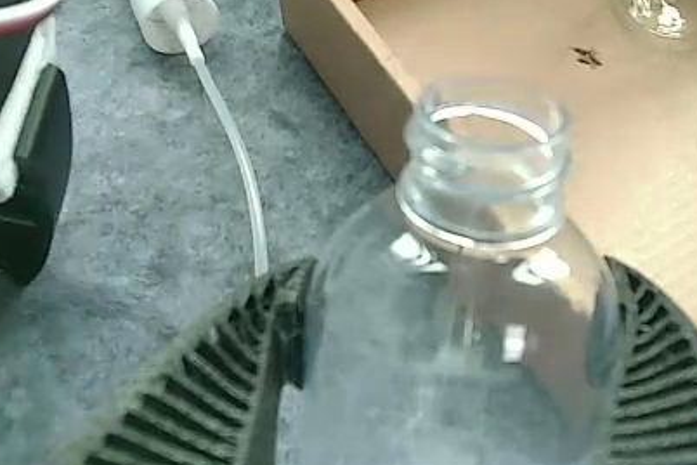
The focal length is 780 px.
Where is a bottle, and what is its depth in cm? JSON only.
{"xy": [463, 318], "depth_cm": 9.8}
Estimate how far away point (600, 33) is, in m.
0.272
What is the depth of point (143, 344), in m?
0.192
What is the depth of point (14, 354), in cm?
18.7
